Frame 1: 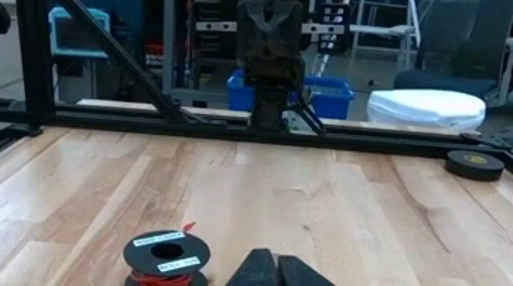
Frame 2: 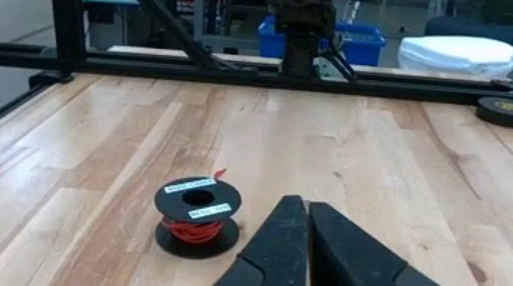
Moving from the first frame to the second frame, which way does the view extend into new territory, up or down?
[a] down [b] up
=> [a]
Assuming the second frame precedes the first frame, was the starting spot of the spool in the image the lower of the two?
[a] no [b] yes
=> [a]
